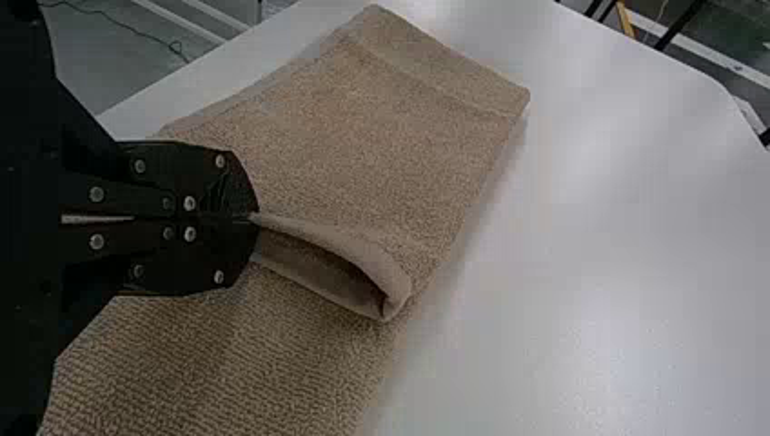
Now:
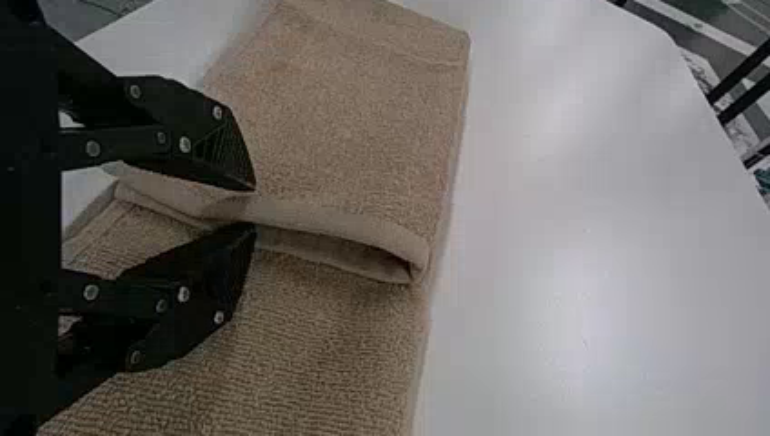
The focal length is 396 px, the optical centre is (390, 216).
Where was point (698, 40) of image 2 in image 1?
[738, 82]
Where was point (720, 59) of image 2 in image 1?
[760, 101]
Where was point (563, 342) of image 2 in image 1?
out of view
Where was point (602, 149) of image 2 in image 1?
[663, 214]
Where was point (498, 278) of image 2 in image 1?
[561, 369]
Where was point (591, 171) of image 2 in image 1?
[653, 240]
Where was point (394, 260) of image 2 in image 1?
moved
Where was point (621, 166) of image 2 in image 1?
[685, 234]
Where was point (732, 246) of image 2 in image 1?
out of view
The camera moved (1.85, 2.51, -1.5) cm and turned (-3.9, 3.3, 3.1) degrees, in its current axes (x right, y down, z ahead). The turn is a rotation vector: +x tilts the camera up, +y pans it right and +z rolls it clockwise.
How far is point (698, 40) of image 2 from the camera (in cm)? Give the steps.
Match in image 1: (738, 82)
Lens distortion: small
With the camera's turn undone = (738, 82) rotated by (3.9, -3.3, -3.1) degrees = (700, 40)
Shift in x = 700 - 698 = 2 px, too small to triangulate
Estimated depth ≈ 399.8 cm
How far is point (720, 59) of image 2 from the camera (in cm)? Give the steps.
Match in image 1: (760, 101)
Lens distortion: small
With the camera's turn undone = (760, 101) rotated by (3.9, -3.3, -3.1) degrees = (720, 59)
Shift in x = 720 - 720 = 0 px, too small to triangulate
Estimated depth ≈ 383.9 cm
